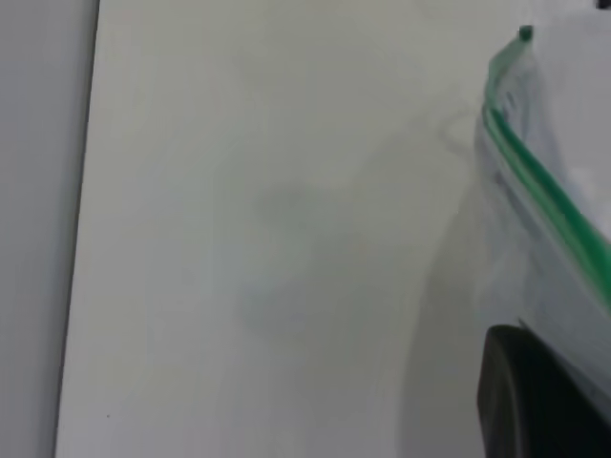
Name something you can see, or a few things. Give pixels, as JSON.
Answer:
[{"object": "green zipper", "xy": [539, 180]}]

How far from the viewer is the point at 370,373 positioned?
361mm

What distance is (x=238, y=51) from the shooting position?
52.0 cm

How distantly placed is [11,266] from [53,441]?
11.3 centimetres

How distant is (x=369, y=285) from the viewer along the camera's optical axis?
1.288 feet

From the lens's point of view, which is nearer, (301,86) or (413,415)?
(413,415)

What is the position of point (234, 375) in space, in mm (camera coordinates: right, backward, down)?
(-49, -372, 89)

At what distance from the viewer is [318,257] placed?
0.410 m

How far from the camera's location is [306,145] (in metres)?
0.470

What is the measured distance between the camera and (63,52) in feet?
1.576

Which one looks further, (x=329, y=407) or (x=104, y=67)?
(x=104, y=67)

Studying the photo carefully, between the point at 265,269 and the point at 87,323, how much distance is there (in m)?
0.124

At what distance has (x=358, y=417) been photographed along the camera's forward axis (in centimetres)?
34.9

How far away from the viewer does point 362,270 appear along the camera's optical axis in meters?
0.401

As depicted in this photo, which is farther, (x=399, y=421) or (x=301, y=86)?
(x=301, y=86)

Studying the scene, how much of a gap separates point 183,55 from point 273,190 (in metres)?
0.161

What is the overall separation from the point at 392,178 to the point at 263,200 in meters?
0.101

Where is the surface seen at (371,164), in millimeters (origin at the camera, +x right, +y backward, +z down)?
(47, -462, -57)
